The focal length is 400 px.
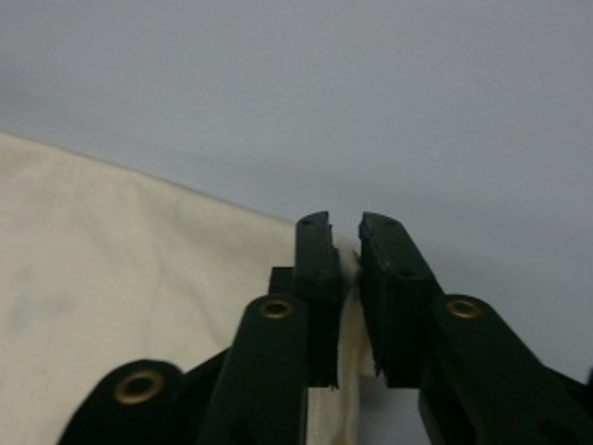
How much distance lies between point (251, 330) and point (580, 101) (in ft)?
0.589

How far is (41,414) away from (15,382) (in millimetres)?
17

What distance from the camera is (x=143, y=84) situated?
0.693 ft

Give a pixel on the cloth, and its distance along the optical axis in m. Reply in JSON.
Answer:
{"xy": [88, 279], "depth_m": 0.159}

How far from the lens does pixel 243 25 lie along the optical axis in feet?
0.731

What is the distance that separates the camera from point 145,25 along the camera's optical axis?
0.774ft

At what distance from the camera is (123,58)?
0.734 ft

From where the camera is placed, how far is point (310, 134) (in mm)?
179

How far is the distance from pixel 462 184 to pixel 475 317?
0.101 meters

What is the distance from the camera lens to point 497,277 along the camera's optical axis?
138 mm

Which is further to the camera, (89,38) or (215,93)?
(89,38)

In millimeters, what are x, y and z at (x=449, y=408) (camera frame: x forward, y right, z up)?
(64, 25, -30)

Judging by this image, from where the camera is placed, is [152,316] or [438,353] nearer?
[438,353]

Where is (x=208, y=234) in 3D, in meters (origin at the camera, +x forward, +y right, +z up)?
(0.159, -0.034, -0.005)

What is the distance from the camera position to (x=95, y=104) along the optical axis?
20.9cm

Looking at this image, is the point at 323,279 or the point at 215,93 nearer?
the point at 323,279

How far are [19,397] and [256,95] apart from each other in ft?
0.504

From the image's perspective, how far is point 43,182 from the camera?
0.185 m
